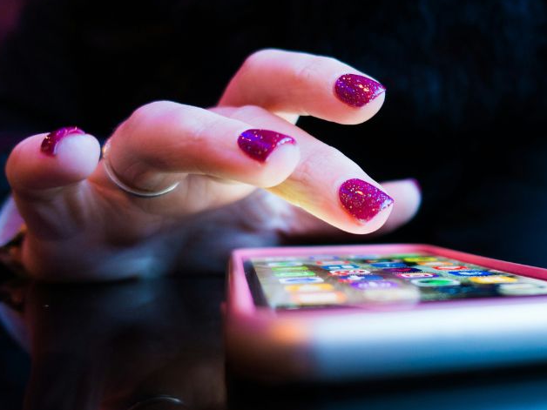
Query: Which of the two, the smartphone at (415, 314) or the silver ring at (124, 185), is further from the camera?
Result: silver ring
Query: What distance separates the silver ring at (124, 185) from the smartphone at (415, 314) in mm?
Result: 108
